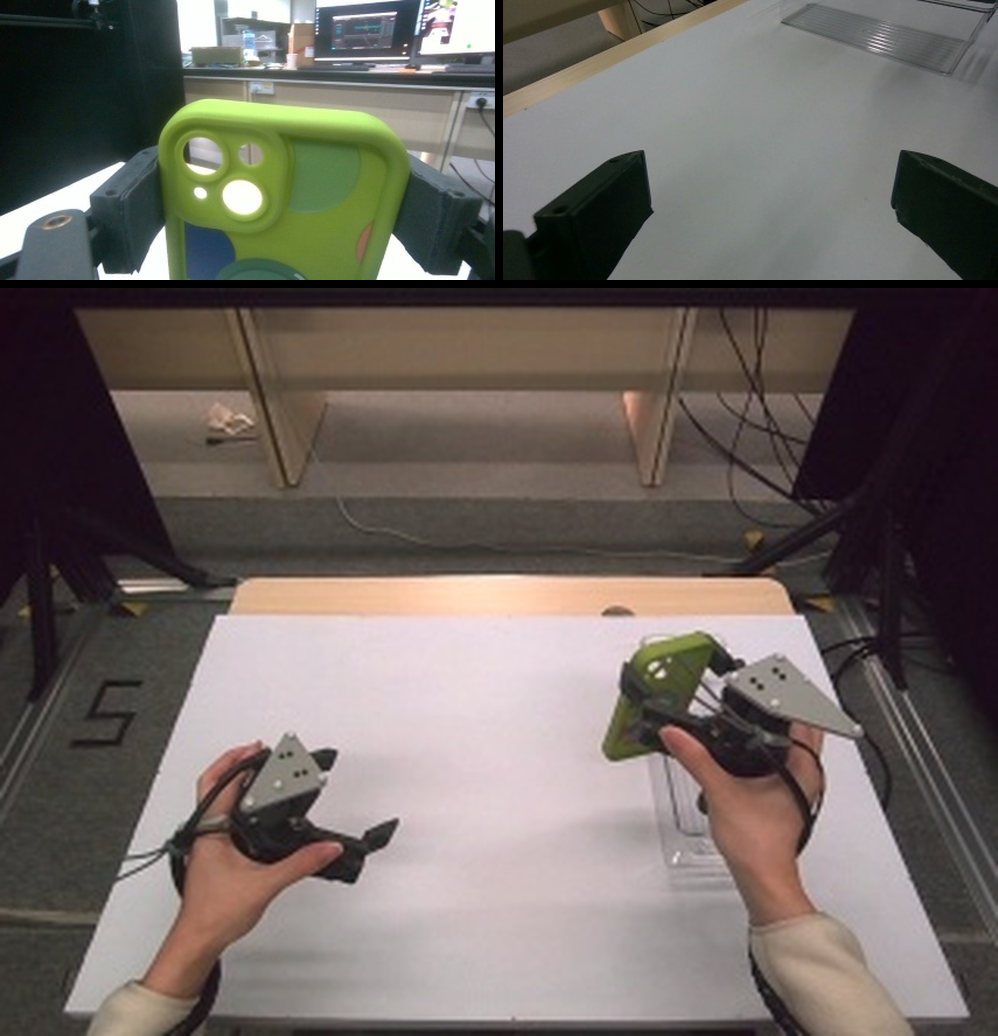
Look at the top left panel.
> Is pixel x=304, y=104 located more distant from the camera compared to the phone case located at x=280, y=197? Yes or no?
Yes
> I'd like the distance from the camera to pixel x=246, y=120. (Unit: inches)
~3.0 inches
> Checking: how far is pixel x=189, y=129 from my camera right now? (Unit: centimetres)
~7.9 centimetres
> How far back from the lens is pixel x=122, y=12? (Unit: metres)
~1.291 metres
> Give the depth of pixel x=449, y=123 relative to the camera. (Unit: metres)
~1.275 metres
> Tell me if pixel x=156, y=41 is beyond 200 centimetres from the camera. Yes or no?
No
